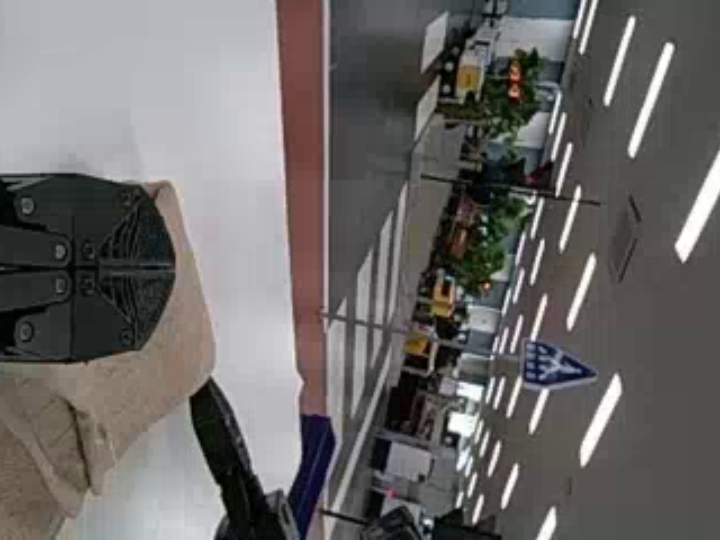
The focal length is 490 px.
The blue-and-white sign — how wide is it in reality? A rough figure will do. 44 cm
How far does the camera sit from the blue-and-white sign? A rough figure will do. 327 cm
